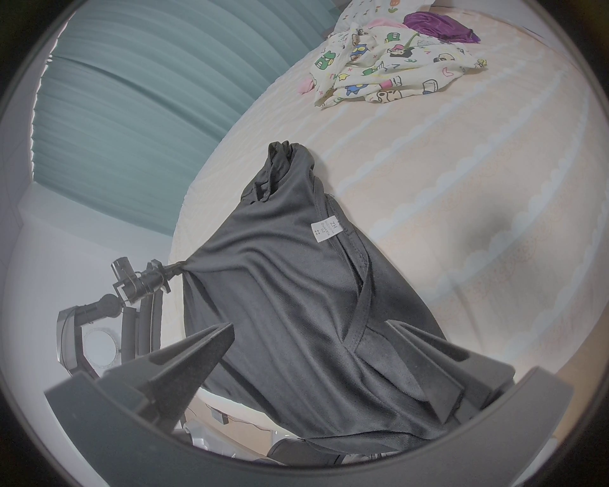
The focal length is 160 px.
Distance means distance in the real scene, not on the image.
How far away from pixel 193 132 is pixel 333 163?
5.292 feet

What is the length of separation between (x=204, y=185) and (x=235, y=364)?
89.1cm

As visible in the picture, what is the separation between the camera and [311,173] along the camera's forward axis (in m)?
0.222

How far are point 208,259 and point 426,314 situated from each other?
41.7cm

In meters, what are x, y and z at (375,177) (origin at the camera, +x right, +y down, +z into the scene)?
(0.084, -0.078, 0.176)

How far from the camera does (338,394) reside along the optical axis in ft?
0.375

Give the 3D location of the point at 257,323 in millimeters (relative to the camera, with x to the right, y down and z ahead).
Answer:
(-66, 114, 216)

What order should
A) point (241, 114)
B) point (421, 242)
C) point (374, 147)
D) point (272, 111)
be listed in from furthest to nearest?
point (241, 114) > point (272, 111) > point (374, 147) > point (421, 242)

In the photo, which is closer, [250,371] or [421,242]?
[421,242]

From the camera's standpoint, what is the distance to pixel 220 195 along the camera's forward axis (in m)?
0.503

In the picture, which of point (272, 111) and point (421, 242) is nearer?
point (421, 242)

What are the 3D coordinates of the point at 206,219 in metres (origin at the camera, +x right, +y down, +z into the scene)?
(-0.342, -0.087, 0.525)

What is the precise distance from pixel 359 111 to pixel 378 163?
0.128 m

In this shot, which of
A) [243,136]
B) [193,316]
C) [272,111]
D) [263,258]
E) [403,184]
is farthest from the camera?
[243,136]

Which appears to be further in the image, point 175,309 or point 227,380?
point 175,309

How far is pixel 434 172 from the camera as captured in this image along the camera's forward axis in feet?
0.437

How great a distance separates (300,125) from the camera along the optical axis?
323 millimetres

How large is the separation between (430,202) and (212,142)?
1727 mm

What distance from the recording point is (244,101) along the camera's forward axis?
3.497 ft

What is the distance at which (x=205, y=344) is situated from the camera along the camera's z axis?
6.4cm

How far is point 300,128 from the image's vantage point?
1.039 feet

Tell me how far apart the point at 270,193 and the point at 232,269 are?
0.155m

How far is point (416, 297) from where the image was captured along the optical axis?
115 millimetres
